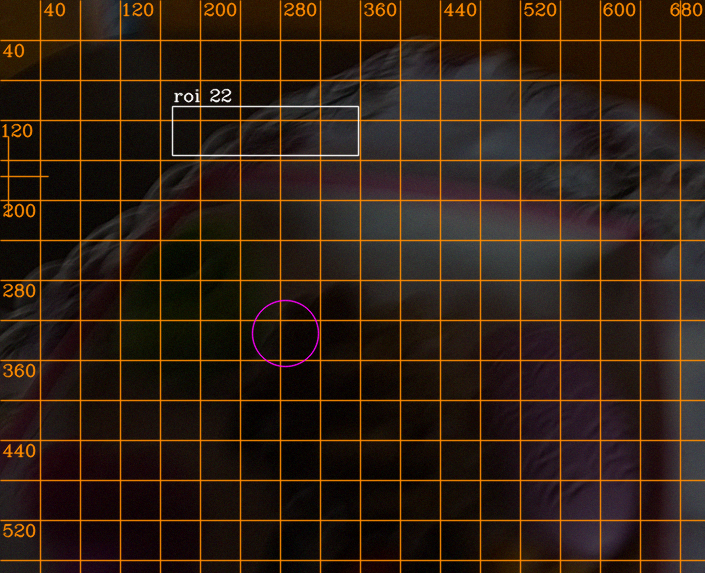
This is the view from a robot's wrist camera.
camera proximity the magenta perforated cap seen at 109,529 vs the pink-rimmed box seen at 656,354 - the magenta perforated cap
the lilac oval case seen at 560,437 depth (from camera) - 118 mm
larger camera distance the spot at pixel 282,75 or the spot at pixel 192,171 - the spot at pixel 282,75
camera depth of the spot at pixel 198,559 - 128 mm
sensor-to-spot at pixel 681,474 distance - 134 mm
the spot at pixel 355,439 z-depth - 99 mm
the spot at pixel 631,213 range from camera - 230 mm
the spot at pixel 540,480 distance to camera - 113 mm
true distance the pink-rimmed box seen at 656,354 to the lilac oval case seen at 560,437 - 46 mm
